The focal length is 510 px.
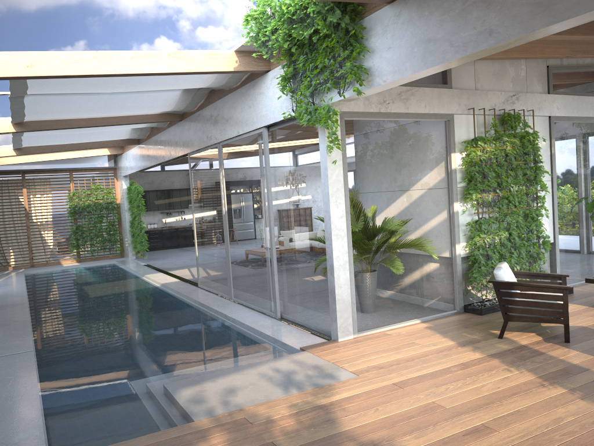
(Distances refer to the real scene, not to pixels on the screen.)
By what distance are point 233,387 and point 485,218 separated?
4.07 meters

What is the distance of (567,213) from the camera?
8040mm

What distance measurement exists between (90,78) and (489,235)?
564 cm

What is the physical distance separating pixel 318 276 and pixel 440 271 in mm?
1660

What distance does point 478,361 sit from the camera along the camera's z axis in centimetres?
499

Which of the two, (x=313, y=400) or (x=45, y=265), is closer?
(x=313, y=400)

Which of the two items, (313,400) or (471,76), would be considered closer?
(313,400)

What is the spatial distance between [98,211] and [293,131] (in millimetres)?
12400

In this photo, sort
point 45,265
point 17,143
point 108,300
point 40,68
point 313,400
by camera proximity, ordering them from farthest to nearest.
point 45,265 > point 17,143 > point 108,300 > point 40,68 > point 313,400

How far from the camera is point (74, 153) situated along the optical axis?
1575 centimetres

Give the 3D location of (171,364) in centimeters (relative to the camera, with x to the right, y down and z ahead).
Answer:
(-142, 160, 580)

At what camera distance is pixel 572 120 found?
7.99 meters

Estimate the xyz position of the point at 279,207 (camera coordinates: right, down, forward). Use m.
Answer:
(-0.24, -0.22, 7.21)

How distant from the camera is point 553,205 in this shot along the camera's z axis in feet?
25.7

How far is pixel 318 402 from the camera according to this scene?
14.0 feet

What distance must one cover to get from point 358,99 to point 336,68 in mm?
447

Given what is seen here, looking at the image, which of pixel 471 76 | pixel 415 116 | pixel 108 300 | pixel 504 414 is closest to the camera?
pixel 504 414

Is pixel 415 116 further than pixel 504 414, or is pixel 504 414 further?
pixel 415 116

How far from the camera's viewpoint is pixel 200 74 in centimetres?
657

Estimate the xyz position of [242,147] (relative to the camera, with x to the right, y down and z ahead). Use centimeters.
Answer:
(-84, -116, 797)

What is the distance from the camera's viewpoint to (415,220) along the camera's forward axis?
21.5 ft

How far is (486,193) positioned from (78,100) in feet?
20.9

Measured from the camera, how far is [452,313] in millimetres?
6843
